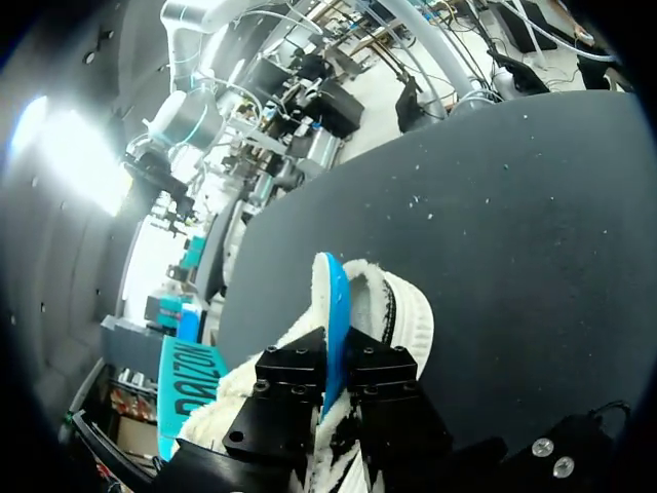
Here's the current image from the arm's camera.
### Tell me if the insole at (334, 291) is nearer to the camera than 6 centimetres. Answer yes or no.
no

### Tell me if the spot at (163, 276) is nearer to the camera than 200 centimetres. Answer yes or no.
no

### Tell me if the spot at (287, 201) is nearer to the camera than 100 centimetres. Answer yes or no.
yes

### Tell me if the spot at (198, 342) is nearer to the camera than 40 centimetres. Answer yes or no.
no

